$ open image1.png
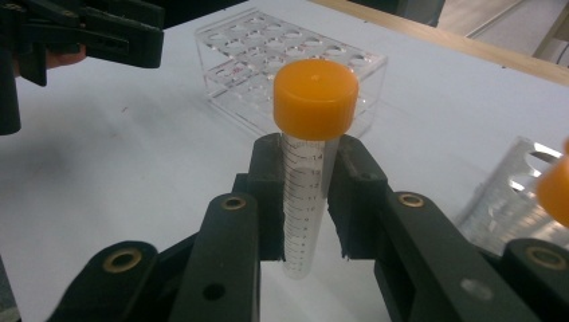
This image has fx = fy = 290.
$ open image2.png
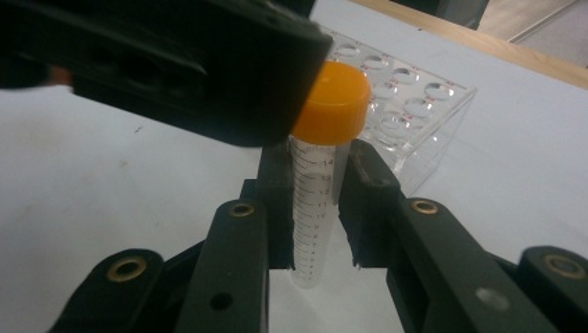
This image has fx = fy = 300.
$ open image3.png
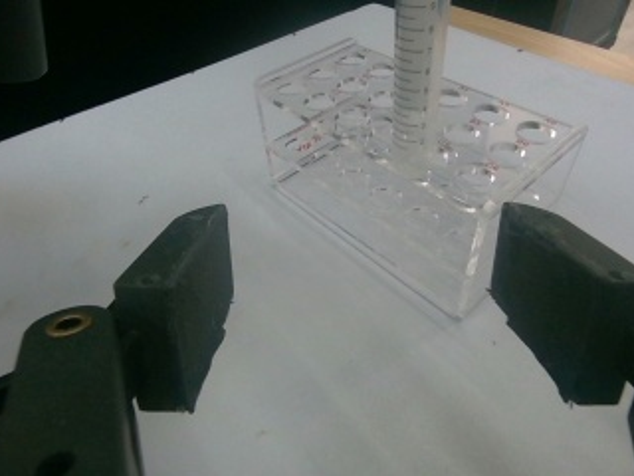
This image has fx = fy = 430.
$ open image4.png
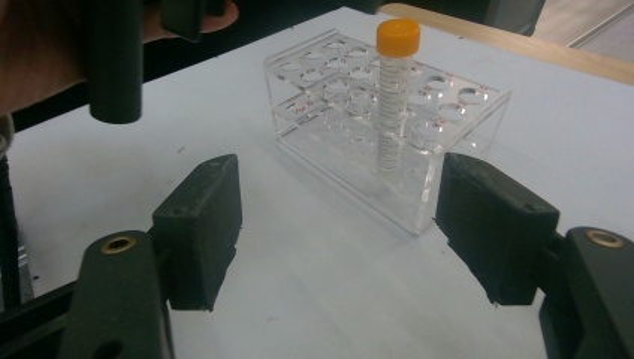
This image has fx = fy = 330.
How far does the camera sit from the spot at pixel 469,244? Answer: roughly 90 mm
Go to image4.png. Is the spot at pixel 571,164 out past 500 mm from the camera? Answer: nope
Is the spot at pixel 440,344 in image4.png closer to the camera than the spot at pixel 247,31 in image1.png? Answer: yep
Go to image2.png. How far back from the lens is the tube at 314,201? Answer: roughly 83 mm
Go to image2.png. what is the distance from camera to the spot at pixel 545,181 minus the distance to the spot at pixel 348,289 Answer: roughly 52 mm
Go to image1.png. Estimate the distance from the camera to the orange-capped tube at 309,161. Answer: roughly 74 mm
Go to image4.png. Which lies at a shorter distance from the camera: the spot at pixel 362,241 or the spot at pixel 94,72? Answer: the spot at pixel 94,72
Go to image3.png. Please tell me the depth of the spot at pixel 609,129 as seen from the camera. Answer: roughly 307 mm
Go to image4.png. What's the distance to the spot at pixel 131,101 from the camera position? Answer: roughly 195 mm
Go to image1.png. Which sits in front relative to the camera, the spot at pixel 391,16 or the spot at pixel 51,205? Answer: the spot at pixel 51,205
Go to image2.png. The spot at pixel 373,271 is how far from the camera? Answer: roughly 182 mm
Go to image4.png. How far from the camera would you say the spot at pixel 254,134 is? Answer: roughly 305 mm
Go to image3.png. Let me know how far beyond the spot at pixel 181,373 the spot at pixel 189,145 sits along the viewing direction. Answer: roughly 263 mm
